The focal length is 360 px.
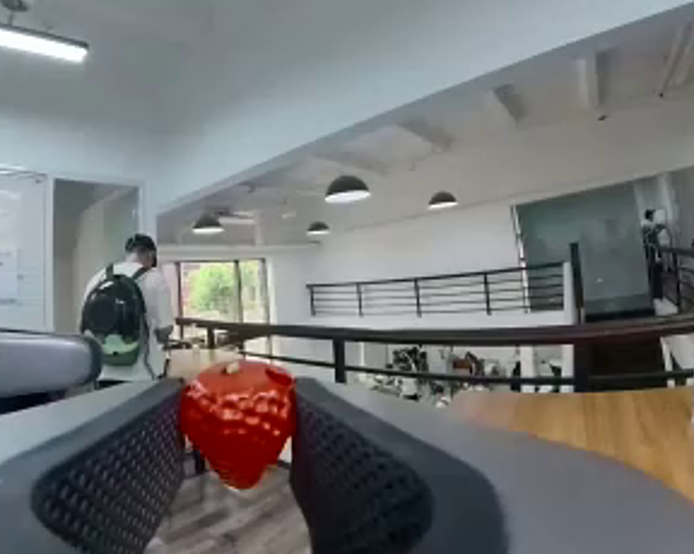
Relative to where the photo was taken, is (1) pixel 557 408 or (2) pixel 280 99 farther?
(2) pixel 280 99

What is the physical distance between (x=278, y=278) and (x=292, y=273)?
1.185ft

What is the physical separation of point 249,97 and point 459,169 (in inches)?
180.92

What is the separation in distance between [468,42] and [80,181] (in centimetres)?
267.2

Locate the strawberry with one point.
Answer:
(242, 422)

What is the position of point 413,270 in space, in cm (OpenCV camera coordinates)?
(113.3, -9.2, 642.8)

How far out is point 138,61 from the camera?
2.337 metres

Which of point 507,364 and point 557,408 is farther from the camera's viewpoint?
point 507,364

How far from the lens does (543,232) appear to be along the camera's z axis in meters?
5.647

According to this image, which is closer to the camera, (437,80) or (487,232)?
(437,80)

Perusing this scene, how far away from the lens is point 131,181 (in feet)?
8.233

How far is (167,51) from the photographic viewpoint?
2.335 m

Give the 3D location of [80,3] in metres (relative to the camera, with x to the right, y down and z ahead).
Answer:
(-1.692, -1.819, 1.553)

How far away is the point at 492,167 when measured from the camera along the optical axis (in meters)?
5.648

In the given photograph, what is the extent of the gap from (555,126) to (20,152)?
6563mm

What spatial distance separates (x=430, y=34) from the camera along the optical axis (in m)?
1.382

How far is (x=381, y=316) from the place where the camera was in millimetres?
6718

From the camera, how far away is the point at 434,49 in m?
1.378
